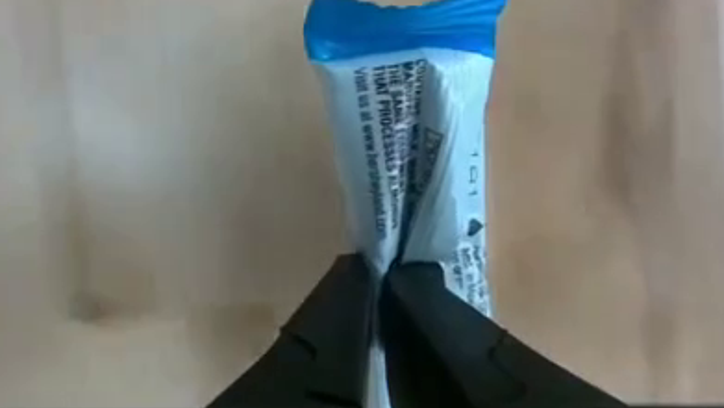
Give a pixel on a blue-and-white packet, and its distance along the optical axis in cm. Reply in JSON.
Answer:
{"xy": [411, 153], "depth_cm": 9.6}

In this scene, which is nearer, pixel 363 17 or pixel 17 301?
pixel 363 17

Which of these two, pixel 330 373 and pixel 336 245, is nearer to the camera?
pixel 330 373

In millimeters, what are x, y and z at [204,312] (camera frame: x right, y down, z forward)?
(-32, 22, 120)

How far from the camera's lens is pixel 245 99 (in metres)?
0.117

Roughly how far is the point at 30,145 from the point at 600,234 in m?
0.119

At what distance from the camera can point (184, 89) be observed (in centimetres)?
11.4

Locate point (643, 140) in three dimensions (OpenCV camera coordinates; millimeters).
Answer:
(62, -14, 134)

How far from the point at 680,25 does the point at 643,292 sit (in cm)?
5.9

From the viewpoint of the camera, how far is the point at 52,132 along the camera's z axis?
111 millimetres

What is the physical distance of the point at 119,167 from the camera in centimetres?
11.4

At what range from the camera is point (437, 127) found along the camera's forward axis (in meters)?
0.094

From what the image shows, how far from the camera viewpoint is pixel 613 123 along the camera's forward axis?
0.435ft

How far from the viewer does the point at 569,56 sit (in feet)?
0.423

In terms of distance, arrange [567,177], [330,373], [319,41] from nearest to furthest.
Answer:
[330,373] → [319,41] → [567,177]

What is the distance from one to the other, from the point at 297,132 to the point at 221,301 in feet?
0.122

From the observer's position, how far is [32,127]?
110 mm

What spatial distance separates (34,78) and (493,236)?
3.81 inches
